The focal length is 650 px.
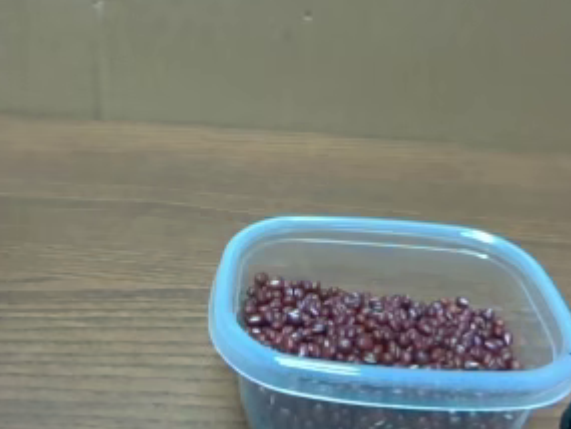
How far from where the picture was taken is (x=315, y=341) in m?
0.312

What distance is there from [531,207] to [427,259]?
21.6cm

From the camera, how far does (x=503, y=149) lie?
62.4cm

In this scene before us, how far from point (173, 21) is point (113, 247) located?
24.1cm

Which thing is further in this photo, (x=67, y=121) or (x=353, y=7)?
(x=67, y=121)

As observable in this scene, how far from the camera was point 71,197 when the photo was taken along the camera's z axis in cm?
49.0

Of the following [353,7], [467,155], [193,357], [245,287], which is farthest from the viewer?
[467,155]

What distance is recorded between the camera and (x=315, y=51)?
23.12 inches

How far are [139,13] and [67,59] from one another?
0.085 meters

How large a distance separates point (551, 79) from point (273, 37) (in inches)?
10.19

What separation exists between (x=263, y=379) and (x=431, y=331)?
0.108m

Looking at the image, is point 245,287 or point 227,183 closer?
point 245,287

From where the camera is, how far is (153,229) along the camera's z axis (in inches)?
18.07

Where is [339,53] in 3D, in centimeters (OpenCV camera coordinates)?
(4.9, -14.8, 58.8)

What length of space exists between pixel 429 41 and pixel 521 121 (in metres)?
0.122

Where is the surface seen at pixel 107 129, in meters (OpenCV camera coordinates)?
(-0.168, -0.080, 0.600)

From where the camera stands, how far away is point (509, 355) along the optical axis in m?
0.317

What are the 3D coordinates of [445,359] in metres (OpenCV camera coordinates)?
(0.074, 0.067, 0.313)

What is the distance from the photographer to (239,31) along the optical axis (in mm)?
579

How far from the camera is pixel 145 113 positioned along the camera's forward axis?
621 millimetres

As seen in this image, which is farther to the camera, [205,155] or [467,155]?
[467,155]

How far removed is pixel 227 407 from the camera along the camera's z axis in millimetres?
328

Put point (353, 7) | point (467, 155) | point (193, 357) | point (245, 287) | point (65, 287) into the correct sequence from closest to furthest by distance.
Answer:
point (245, 287) < point (193, 357) < point (65, 287) < point (353, 7) < point (467, 155)
